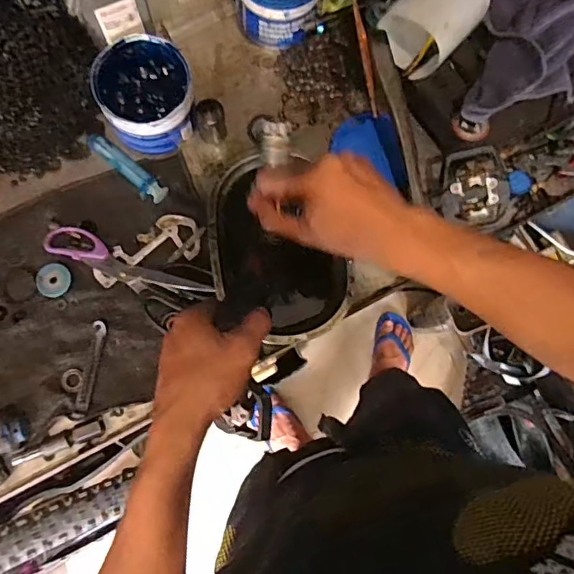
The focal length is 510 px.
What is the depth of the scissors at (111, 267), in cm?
56.3
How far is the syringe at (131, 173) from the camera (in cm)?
59.1
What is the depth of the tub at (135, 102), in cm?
56.4
